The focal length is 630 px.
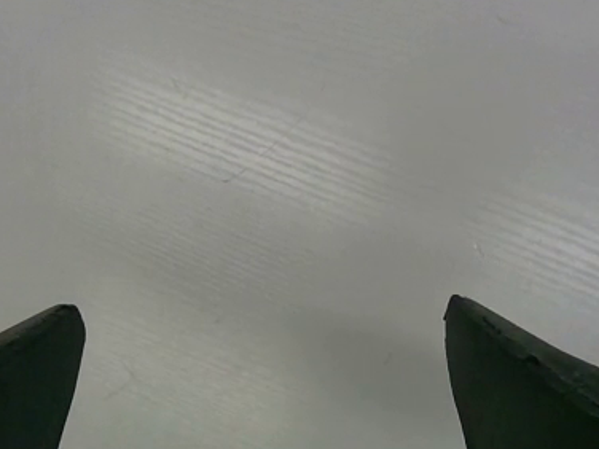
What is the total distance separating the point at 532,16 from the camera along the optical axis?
0.284m

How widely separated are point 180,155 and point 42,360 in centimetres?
20.4

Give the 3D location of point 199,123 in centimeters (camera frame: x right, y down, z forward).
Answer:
(-5.0, -5.0, 31.5)

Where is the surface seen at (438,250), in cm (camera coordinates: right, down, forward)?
(6.4, 1.2, 29.1)

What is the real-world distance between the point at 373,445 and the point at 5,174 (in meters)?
0.239

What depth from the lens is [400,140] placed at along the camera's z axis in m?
0.295

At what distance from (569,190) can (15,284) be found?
28.3cm

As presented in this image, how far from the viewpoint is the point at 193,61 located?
316mm

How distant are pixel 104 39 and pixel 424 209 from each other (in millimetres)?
186

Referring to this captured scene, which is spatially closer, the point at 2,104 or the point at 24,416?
the point at 24,416

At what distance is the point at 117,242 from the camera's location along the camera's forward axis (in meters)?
0.323

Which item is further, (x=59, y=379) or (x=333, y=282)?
(x=333, y=282)

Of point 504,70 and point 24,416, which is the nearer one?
point 24,416

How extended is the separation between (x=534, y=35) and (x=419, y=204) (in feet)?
0.296

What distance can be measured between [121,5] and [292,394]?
21.6cm

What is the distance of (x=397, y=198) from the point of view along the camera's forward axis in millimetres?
295

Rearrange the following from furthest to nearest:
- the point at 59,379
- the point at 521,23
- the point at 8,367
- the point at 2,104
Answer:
the point at 2,104 → the point at 521,23 → the point at 59,379 → the point at 8,367

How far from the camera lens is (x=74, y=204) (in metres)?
0.329

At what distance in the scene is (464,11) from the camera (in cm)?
29.0

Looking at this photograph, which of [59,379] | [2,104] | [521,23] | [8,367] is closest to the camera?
[8,367]

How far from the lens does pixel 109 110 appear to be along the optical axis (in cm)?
32.6

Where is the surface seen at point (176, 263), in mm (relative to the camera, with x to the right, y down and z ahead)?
(-62, 20, 316)

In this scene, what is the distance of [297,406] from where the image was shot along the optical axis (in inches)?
11.91
